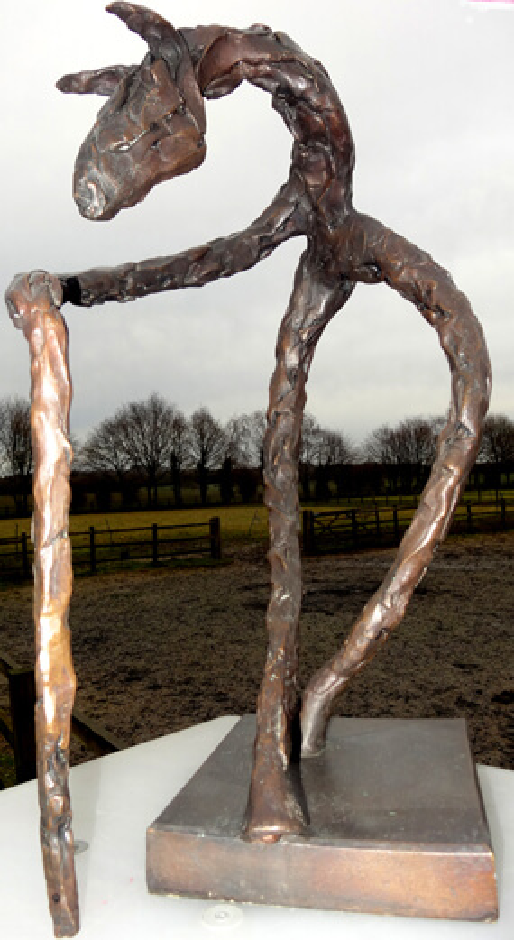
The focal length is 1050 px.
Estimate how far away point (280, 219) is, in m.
0.720
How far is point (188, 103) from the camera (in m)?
0.582
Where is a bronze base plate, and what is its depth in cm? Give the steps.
Location: (352, 829)
Opposite edges: (150, 839), (486, 821)
Apparent size = sqrt((486 - 150)^2 + (839 - 821)^2) = 336 px
True size: about 20.0 cm
Depth = focal length * true size / apparent size = 1050 * 20.0 / 336 = 62.5 cm
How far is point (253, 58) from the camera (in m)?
0.624
